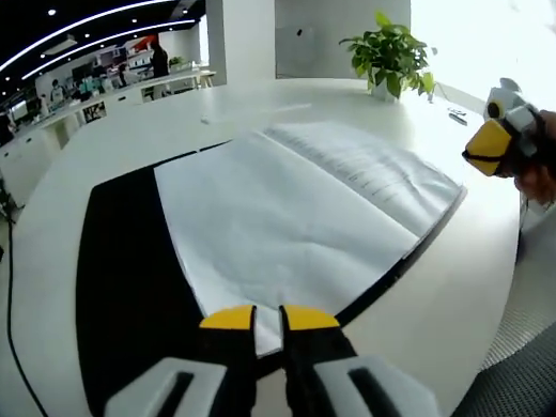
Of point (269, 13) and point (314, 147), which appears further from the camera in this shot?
point (269, 13)

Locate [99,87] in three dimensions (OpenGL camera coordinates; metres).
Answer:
(-3.882, 2.648, -3.229)

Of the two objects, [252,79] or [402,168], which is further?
[252,79]

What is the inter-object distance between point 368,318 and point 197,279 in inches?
5.05

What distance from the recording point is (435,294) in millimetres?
142

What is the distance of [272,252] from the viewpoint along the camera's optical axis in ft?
0.581

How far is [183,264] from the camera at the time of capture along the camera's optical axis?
0.168 meters

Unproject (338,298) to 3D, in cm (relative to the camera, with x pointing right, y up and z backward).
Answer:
(4.2, -6.3, -14.4)

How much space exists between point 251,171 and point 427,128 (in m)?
0.525

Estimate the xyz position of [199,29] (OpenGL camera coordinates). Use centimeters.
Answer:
(-218.9, 511.4, -463.1)

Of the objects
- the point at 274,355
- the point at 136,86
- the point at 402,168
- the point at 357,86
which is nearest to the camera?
the point at 274,355

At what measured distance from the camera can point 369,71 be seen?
69.7 cm

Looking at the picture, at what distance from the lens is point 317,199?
225mm

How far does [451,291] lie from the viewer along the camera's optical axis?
0.464 feet

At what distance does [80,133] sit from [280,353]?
926 mm

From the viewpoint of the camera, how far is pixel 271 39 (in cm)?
234.7

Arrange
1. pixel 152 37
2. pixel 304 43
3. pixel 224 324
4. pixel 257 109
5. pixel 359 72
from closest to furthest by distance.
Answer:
pixel 224 324 → pixel 257 109 → pixel 359 72 → pixel 304 43 → pixel 152 37

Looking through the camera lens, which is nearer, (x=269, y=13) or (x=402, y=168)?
(x=402, y=168)

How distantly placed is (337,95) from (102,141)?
30.44 inches

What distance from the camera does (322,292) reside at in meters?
0.148

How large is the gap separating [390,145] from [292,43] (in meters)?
3.432

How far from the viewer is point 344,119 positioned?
1.580 ft

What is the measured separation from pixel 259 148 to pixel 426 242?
25.1 cm
